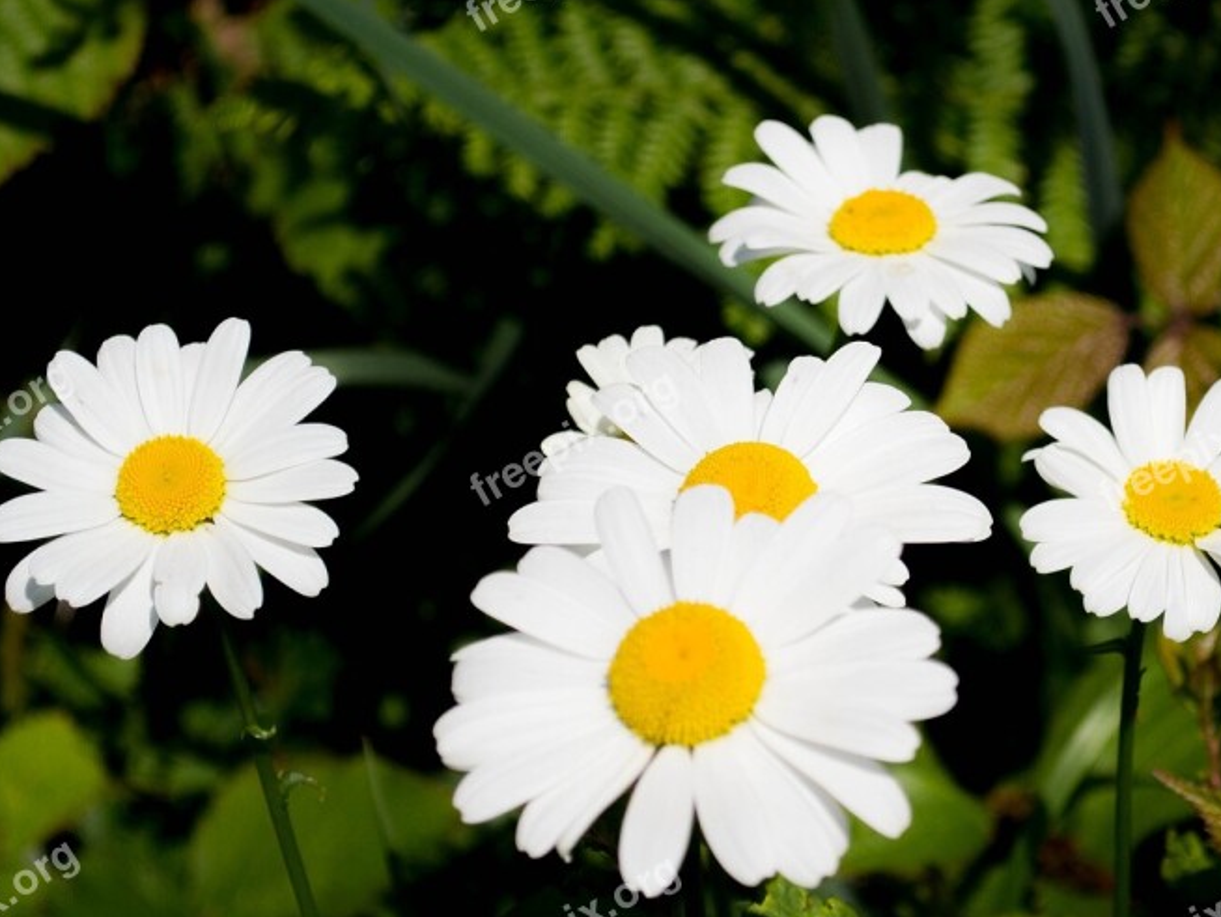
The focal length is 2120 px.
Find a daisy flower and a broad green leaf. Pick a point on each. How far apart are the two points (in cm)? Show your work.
Daisy flower: at (697, 690), depth ≈ 20.4 cm
Broad green leaf: at (320, 837), depth ≈ 32.9 cm
Offset across the image ≈ 6.4 cm
Depth offset = 32.9 − 20.4 = 12.5 cm
Distance = √(offset across the image² + depth offset²) = √(6.4² + 12.5²) = 14.0 cm
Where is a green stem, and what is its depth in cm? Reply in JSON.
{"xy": [286, 828], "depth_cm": 22.9}
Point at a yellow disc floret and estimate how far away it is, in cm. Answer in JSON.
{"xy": [686, 675], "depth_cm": 20.4}
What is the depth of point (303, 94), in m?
0.387
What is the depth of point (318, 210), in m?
0.391
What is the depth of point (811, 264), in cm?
25.9
